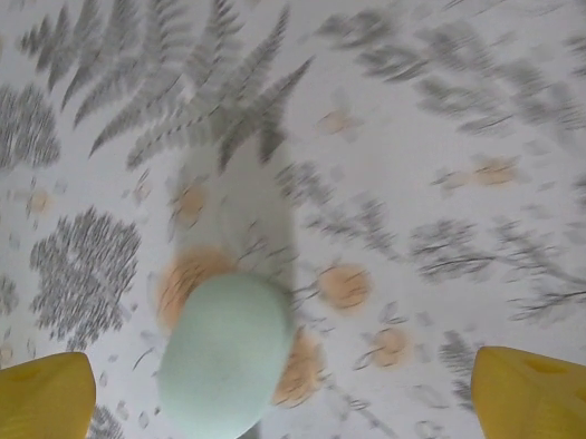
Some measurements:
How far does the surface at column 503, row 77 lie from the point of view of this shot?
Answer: The surface at column 503, row 77 sits about 16.6 centimetres away.
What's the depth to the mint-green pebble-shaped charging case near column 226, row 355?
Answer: Approximately 14.9 centimetres.
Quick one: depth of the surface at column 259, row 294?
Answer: The camera is 15.9 centimetres from the surface at column 259, row 294.
